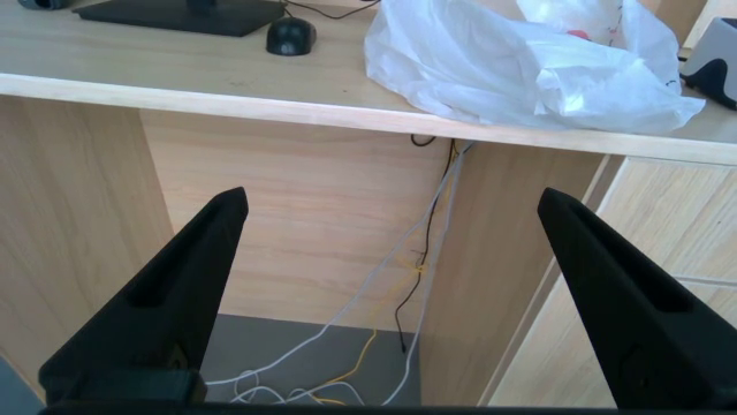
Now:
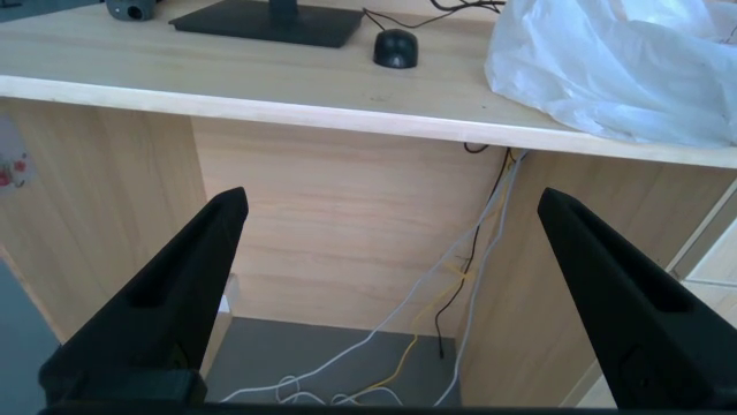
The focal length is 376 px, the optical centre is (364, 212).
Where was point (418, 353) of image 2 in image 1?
[377, 347]
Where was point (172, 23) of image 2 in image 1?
[76, 12]
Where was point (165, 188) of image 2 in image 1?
[109, 180]
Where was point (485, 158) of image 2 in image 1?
[433, 151]
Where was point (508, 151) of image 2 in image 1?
[452, 144]
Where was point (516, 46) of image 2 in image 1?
[380, 30]
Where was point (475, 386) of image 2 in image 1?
[429, 381]
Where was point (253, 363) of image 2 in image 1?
[214, 357]
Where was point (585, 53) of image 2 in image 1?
[429, 34]
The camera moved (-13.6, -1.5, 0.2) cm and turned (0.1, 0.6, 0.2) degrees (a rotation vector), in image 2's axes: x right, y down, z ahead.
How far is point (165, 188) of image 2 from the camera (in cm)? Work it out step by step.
Same point in image 1: (109, 180)
Lens distortion: small
With the camera's turn undone = (109, 180) rotated by (-0.1, -0.6, -0.2) degrees = (103, 181)
Disparity in x = 103 − 165 = -62 px
Pixels from centre = 103 − 364 = -261 px
Depth = (focal length × move right − pixels from centre × move ahead) / disparity = (376 × (-13.6) − (-261) × 0.2) / (-62) = (-5113.6 − (-52.2)) / (-62) = -5061.4 / (-62) = 81.6 cm
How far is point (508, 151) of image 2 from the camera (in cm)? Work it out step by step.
Same point in image 1: (452, 144)
Lens distortion: small
With the camera's turn undone = (452, 144) rotated by (-0.1, -0.6, -0.2) degrees = (448, 145)
Disparity in x = 448 − 508 = -60 px
Pixels from centre = 448 − 364 = 84 px
Depth = (focal length × move right − pixels from centre × move ahead) / disparity = (376 × (-13.6) − 84 × 0.2) / (-60) = (-5113.6 − 16.8) / (-60) = -5130.4 / (-60) = 85.5 cm
